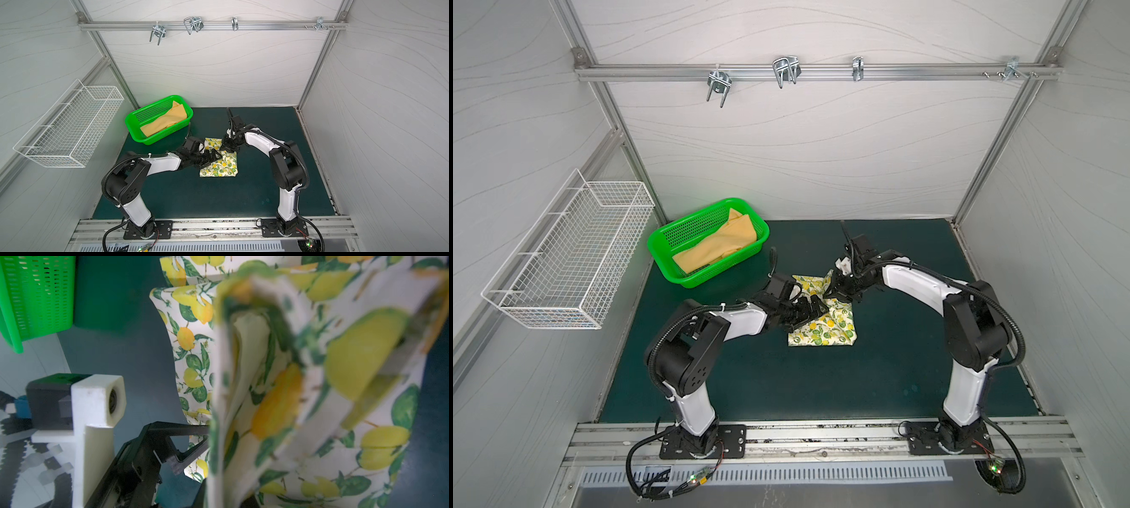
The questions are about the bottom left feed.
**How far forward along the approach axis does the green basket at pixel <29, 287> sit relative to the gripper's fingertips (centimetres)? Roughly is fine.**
roughly 24 centimetres

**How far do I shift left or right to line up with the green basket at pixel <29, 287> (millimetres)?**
290 millimetres left

